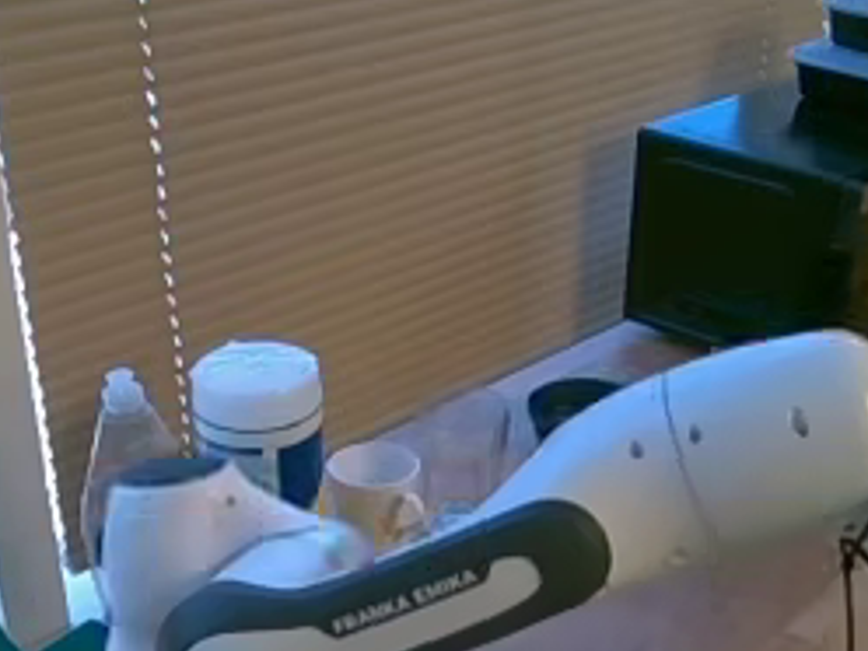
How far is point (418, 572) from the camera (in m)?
0.735
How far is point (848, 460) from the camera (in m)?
0.716
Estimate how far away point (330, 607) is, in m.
0.746
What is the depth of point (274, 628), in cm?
75.0
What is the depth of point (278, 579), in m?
0.789
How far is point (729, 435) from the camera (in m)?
0.723
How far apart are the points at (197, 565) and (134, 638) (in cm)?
6.5
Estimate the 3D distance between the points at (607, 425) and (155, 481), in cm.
27.6
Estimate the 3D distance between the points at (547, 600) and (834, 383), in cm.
18.3
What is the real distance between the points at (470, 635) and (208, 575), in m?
0.192
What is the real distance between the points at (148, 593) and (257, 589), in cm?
10.7
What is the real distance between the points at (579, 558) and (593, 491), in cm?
3.7
